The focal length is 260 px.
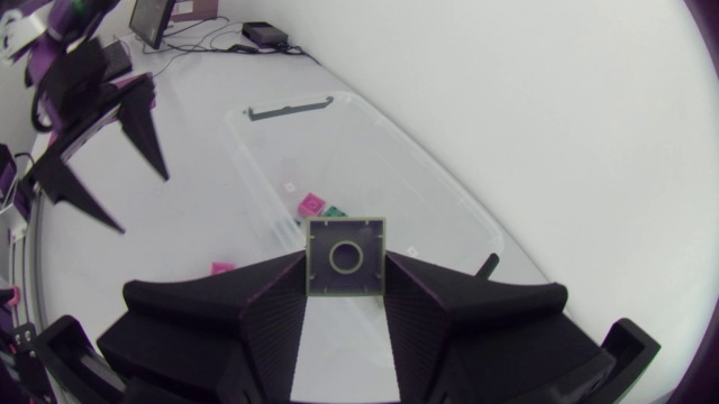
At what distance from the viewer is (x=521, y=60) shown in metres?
0.38

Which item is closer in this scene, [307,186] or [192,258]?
[192,258]

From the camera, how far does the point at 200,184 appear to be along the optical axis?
0.37m

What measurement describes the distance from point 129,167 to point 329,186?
382 millimetres

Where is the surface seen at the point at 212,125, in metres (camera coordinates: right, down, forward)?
(-0.289, -0.136, 0.476)

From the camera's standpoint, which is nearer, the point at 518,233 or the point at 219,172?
the point at 219,172

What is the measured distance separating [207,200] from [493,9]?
0.66 m

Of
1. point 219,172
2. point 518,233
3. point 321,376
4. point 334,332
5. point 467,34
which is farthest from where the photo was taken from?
point 518,233

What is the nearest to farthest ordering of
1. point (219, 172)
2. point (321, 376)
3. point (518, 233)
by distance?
point (321, 376), point (219, 172), point (518, 233)

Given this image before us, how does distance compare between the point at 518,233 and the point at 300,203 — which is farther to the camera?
the point at 518,233

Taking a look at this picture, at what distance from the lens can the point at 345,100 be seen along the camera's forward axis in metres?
0.33

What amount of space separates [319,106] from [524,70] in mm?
415

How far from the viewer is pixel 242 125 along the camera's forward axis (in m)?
0.26

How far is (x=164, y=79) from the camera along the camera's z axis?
54.8 centimetres

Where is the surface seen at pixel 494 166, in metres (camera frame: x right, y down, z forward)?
(0.330, -0.051, 0.512)

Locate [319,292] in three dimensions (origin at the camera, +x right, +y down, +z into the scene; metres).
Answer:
(-0.012, 0.042, 0.097)

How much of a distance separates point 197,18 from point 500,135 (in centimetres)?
220.5

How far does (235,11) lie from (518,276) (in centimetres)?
190.1

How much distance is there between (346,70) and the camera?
29.61 inches

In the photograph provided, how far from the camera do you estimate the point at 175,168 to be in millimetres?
376

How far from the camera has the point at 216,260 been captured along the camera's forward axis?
0.994 ft

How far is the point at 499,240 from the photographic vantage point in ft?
0.74

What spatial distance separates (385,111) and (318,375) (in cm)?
65.2
